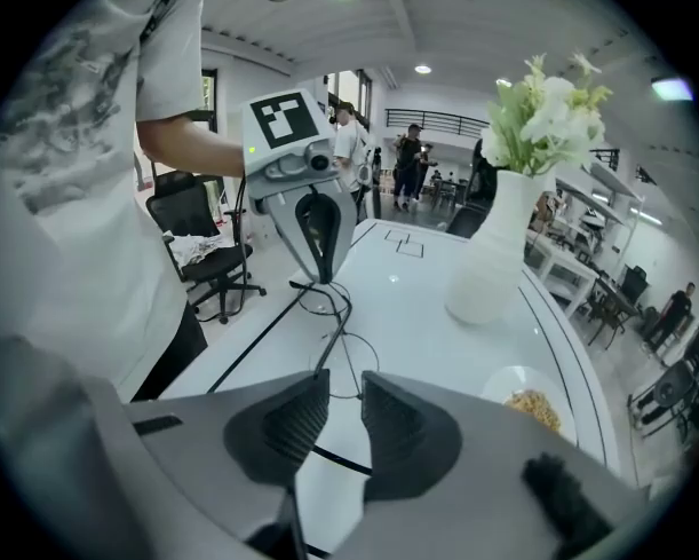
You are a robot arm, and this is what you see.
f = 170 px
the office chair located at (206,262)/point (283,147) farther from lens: the office chair located at (206,262)
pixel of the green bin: no green bin visible
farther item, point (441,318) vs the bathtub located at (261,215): not in the image
